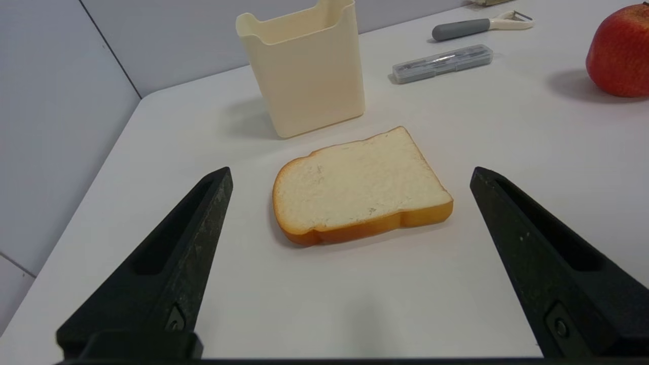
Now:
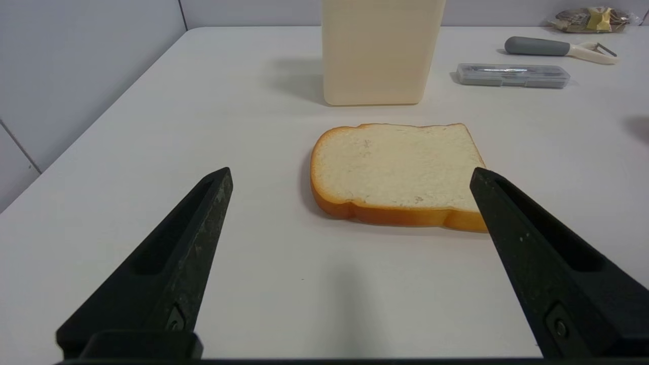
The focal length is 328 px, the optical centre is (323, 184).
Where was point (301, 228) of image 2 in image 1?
[278, 264]
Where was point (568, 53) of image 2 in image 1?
[490, 28]
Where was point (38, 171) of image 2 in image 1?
[33, 276]
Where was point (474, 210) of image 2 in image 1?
[422, 206]
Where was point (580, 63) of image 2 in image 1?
[503, 34]
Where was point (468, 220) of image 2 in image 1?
[419, 217]
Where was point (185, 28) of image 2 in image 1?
[139, 97]
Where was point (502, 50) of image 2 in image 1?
[431, 40]
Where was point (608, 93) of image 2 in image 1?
[530, 57]
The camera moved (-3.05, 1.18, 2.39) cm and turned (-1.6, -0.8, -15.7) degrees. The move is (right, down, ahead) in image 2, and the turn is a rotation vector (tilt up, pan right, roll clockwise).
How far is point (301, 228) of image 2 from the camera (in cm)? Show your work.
Same point in image 1: (278, 264)
Lens distortion: small
Without the rotation = (278, 264) rotated by (1.6, 0.8, 15.7) degrees = (264, 240)
Shift in x = 264 − 301 = -37 px
Pixels from centre = 264 − 323 = -59 px
Depth = (focal length × move right − pixels from centre × move ahead) ÷ shift = (328 × (-3.05) − (-59) × 2.39) ÷ (-37) = (-1000.4 − (-141.01)) ÷ (-37) = -859.39 ÷ (-37) = 23.2 cm
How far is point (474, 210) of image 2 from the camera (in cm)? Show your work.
Same point in image 1: (422, 206)
Lens distortion: small
Without the rotation = (422, 206) rotated by (1.6, 0.8, 15.7) degrees = (418, 224)
Shift in x = 418 − 474 = -56 px
Pixels from centre = 418 − 323 = 95 px
Depth = (focal length × move right − pixels from centre × move ahead) ÷ shift = (328 × (-3.05) − 95 × 2.39) ÷ (-56) = (-1000.4 − 227.05) ÷ (-56) = -1227.45 ÷ (-56) = 21.9 cm
